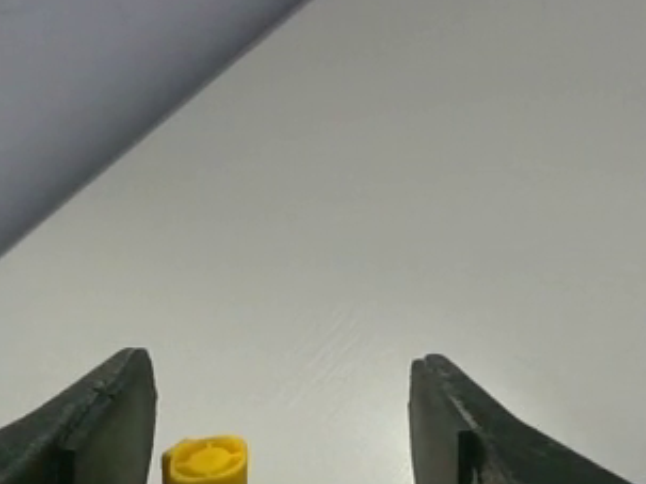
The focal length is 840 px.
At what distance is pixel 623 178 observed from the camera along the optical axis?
0.558 metres

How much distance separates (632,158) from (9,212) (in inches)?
20.71

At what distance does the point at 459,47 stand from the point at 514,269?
0.810 ft

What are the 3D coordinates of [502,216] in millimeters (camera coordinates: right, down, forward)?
(120, -17, 566)

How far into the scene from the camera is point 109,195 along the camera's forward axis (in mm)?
712

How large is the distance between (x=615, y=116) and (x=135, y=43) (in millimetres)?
431

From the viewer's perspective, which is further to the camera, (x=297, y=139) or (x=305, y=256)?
(x=297, y=139)

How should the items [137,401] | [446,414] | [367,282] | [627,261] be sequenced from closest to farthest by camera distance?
1. [446,414]
2. [137,401]
3. [627,261]
4. [367,282]

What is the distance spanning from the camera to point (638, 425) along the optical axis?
1.444 ft

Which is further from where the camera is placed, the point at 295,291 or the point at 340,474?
the point at 295,291

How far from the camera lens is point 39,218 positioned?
0.776 m

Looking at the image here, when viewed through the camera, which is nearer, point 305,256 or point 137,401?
point 137,401

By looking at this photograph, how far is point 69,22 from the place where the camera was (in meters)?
0.725

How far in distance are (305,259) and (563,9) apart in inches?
12.18

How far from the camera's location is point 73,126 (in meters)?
0.767

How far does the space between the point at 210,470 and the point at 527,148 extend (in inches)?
20.38

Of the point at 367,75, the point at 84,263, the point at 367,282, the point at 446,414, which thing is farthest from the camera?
the point at 367,75

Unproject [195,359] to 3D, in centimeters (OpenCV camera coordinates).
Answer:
(-8.6, 7.9, 56.1)

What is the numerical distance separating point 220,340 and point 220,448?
446 mm

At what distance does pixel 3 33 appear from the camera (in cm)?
68.8

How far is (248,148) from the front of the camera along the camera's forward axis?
2.287 ft

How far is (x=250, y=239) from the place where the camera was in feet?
2.044

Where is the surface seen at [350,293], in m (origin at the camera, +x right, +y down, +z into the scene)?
(0.018, 0.034, 0.559)
